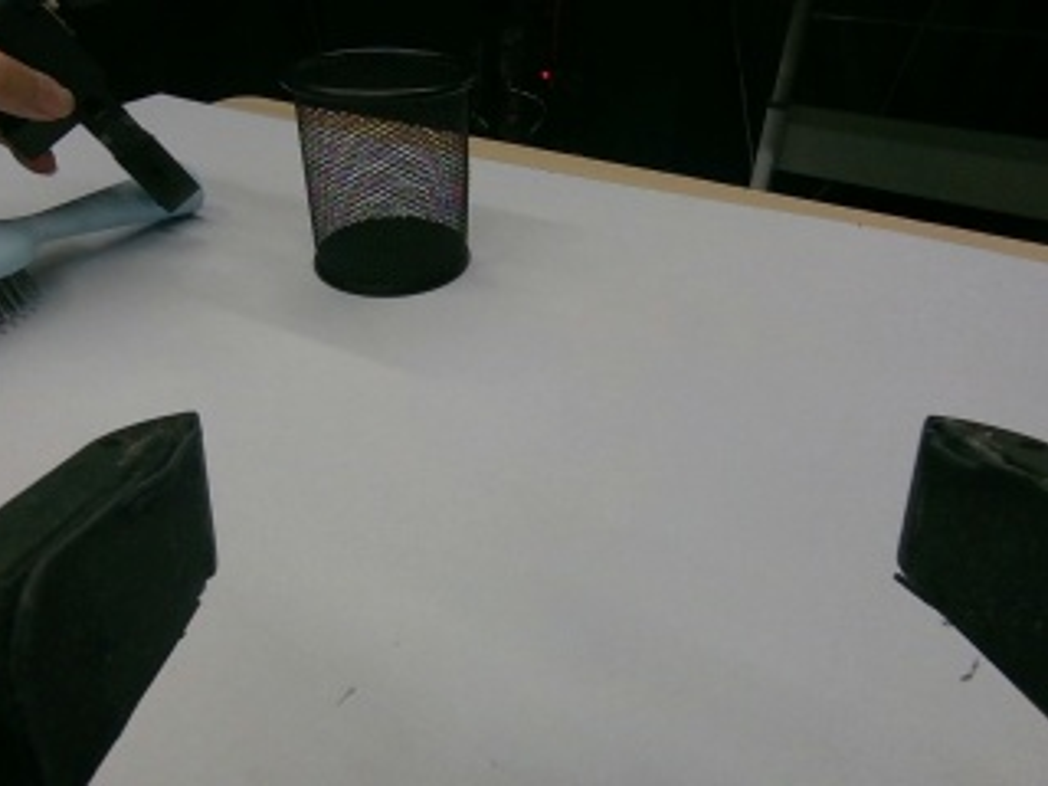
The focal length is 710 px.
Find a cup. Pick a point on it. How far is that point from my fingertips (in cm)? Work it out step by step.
Where the fingertips would meet: pixel (545, 445), depth ≈ 11.2 cm
Cup: pixel (378, 96), depth ≈ 29.6 cm
Ahead = object depth - fingertip depth = 29.6 - 11.2 = 18.4 cm
Right of the fingertips ≈ -5.5 cm
Down from the fingertips ≈ -13.2 cm
Total distance = sqrt(ahead^2 + right^2 + down^2) = sqrt(18.4^2 + (-5.5)^2 + (-13.2)^2) = 23.3 cm
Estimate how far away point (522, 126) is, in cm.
198.1
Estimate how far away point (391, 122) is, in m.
0.304
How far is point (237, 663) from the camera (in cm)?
19.4
